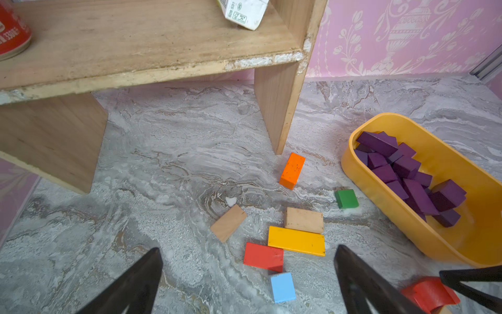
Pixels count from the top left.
width of the blue cube in scene	29 millimeters.
the red block at (262, 256) longest visible dimension	60 millimeters.
nearer the camera, the orange block at (293, 167) or the blue cube	The blue cube.
